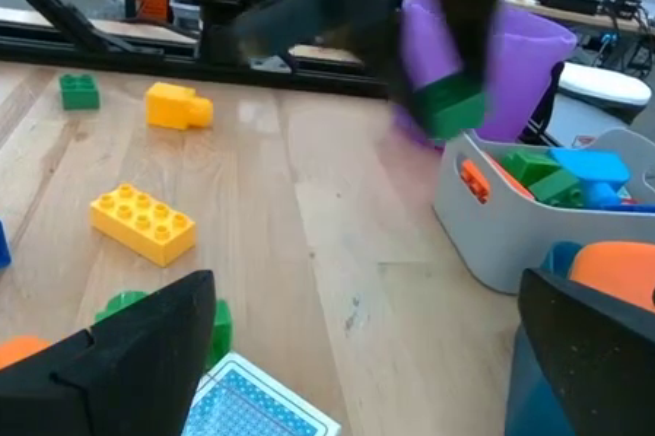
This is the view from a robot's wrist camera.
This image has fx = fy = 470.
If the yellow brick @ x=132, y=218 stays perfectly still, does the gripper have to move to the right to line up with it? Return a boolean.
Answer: False
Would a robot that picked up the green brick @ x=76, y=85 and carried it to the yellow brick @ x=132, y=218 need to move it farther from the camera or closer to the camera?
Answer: closer
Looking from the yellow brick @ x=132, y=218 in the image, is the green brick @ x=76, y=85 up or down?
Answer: up
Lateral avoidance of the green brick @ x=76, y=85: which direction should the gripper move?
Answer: right
